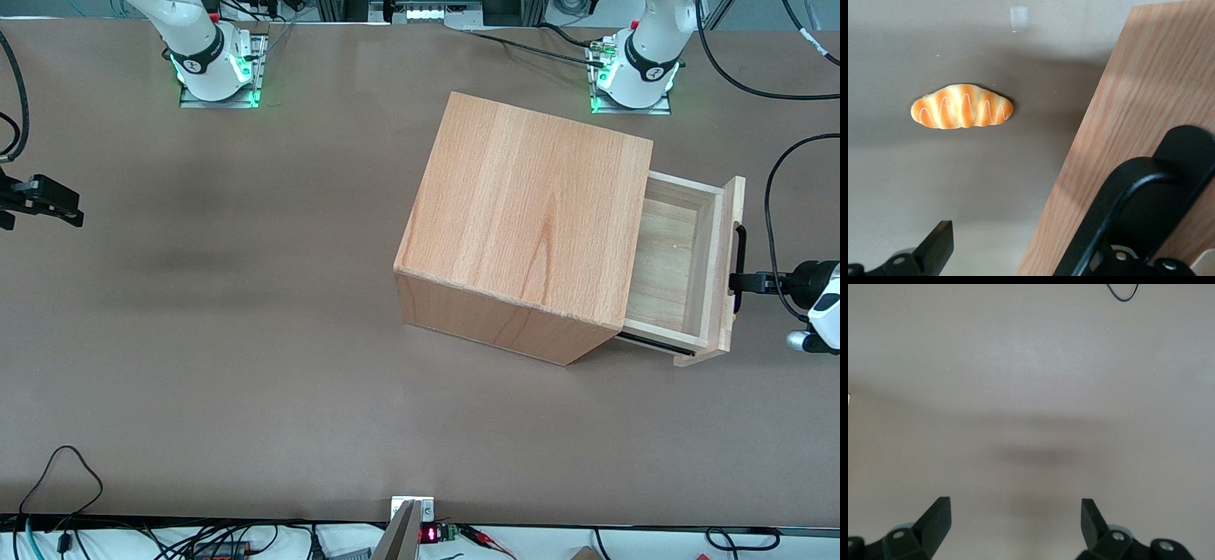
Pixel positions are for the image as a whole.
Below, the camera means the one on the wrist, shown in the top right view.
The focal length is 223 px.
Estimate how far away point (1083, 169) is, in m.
0.17
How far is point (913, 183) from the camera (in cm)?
36.9
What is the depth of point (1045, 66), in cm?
33.4
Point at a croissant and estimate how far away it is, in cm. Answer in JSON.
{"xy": [962, 107], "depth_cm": 29.4}
